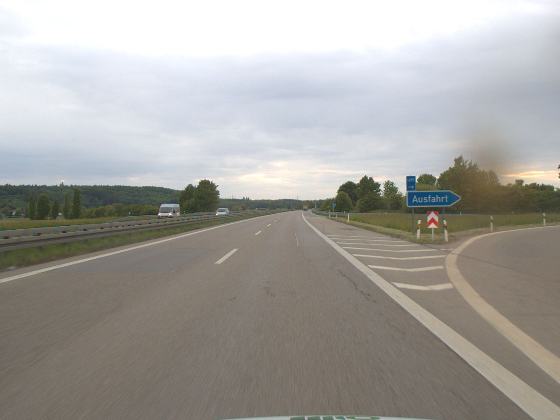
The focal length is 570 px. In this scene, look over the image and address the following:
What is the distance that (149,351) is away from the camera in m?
6.06

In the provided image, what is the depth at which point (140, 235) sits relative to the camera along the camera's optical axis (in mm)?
28297

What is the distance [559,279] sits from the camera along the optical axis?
12.2 meters

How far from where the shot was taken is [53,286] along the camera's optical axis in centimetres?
1112

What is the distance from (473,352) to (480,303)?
10.7ft

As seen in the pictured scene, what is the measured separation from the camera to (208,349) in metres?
6.16

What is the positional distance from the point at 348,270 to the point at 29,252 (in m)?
9.56

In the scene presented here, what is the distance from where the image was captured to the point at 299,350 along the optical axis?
6056 millimetres

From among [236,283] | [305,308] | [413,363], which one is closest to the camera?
[413,363]

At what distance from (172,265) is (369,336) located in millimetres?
9132

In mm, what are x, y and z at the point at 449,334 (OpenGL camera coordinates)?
(2079, -1448, -6845)

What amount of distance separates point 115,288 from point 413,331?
612 centimetres

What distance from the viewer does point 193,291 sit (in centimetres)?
1048

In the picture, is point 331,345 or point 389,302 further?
point 389,302

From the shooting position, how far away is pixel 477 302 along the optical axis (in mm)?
9171

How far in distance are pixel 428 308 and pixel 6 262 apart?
36.6 ft

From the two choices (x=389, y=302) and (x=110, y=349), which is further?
(x=389, y=302)

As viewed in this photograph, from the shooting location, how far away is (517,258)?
57.6ft

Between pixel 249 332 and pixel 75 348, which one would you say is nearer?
pixel 75 348

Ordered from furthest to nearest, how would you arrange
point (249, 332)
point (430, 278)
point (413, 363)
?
point (430, 278) → point (249, 332) → point (413, 363)

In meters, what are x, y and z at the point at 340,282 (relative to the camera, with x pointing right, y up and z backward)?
(1.25, -1.44, -11.70)

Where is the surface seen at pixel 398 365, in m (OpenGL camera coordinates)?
(1.16, -1.46, -5.51)

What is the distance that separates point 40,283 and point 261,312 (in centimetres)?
551
